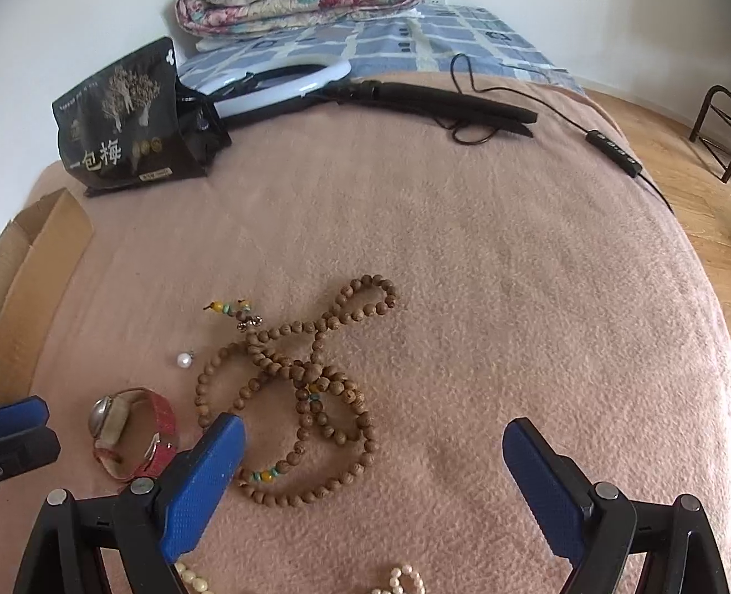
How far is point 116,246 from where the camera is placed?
25.7 centimetres

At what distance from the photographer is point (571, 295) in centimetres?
18.0

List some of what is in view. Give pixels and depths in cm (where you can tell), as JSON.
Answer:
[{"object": "single pearl", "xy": [184, 360], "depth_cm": 17.8}, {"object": "ring light", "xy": [287, 87]}, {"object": "pink blanket", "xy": [479, 279], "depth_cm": 19.3}]

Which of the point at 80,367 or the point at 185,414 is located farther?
the point at 80,367

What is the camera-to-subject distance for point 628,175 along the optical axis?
249 mm

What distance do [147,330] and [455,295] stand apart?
202 millimetres

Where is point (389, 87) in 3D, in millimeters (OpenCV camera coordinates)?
(24, -221, 310)

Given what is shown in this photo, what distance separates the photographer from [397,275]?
20.0 centimetres

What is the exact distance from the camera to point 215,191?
0.276 meters

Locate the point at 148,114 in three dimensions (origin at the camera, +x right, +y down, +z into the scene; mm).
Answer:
(-209, -181, 246)

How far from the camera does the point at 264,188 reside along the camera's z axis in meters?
0.267

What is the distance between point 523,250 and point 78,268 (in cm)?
39.3

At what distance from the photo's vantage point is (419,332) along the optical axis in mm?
178

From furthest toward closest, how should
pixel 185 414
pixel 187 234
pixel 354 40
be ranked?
pixel 354 40
pixel 187 234
pixel 185 414

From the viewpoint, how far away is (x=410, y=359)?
0.557 ft

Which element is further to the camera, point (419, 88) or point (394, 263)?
point (419, 88)

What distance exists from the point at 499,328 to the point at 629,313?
3.75 inches

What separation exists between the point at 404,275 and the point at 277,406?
10.3cm
